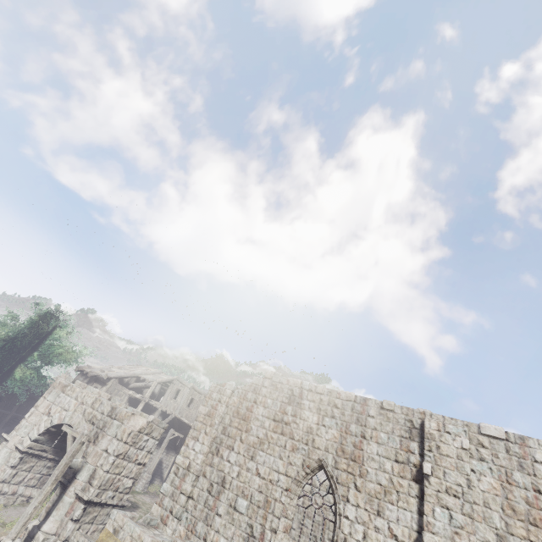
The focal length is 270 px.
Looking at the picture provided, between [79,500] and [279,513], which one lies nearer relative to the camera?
[279,513]

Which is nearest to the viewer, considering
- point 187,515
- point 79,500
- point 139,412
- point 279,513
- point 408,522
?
point 408,522

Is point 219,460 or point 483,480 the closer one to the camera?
point 483,480

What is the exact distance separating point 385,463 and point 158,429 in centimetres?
1204

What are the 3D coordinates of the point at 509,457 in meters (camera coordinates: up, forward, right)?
(-6.05, 8.78, 7.72)

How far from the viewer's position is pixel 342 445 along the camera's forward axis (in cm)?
1058

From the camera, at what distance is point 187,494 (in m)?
11.0

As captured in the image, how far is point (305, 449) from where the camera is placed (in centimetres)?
1097

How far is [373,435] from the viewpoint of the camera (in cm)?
1044

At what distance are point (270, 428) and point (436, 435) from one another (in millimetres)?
6430

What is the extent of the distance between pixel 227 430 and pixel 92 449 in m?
7.08

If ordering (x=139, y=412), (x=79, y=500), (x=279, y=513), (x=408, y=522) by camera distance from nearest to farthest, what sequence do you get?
(x=408, y=522), (x=279, y=513), (x=79, y=500), (x=139, y=412)

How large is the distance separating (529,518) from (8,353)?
3837cm

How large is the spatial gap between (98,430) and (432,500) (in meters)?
15.1

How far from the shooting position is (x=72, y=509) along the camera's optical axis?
11859mm

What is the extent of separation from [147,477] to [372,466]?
21489mm

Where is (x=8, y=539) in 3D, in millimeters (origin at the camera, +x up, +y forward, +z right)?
(-9682, 9758, -9468)

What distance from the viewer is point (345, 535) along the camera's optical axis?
349 inches

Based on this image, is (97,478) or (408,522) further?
(97,478)

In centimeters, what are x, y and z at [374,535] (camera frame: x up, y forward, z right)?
(-842, 862, 330)

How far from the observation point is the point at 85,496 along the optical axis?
11836 millimetres

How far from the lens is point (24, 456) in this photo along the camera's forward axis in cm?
1449

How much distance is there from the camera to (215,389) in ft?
45.3
